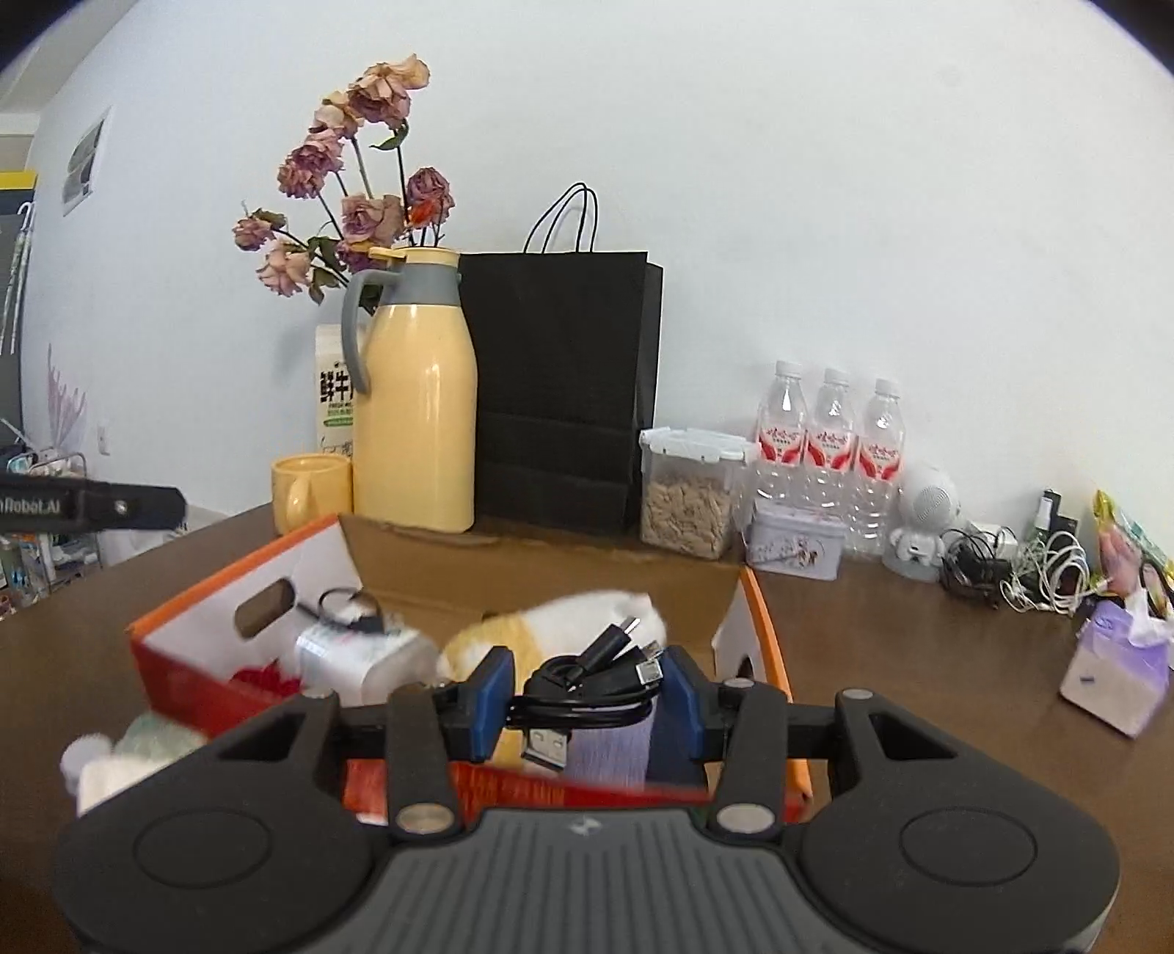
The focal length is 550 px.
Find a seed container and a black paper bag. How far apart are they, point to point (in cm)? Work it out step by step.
Seed container: at (691, 497), depth: about 57.6 cm
Black paper bag: at (561, 389), depth: about 61.3 cm
Difference across the image: about 18.9 cm
Depth difference = 61.3 - 57.6 = 3.7 cm
Straight-line distance = sqrt(difference across the image^2 + depth difference^2) = sqrt(18.9^2 + 3.7^2) = 19.3 cm
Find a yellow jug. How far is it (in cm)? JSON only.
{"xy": [417, 410], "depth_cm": 52.4}
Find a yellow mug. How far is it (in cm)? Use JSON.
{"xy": [309, 486], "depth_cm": 51.2}
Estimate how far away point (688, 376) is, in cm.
67.0
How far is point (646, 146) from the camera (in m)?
0.590
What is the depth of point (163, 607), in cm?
23.4
